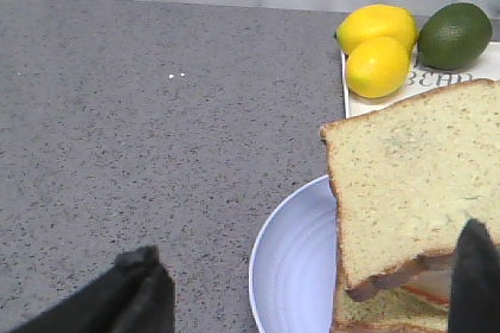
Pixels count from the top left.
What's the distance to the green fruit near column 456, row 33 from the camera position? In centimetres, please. About 60.6 centimetres.
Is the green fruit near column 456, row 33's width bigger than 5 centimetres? Yes.
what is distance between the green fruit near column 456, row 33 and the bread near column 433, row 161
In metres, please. About 0.320 metres.
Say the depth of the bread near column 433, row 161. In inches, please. About 12.8 inches.
